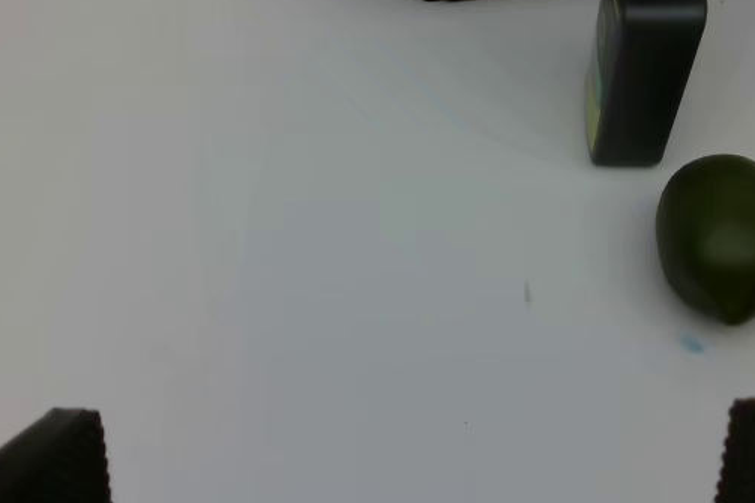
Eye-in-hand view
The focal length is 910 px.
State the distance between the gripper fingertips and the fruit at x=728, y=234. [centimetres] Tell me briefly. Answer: Something like 28.0 cm.
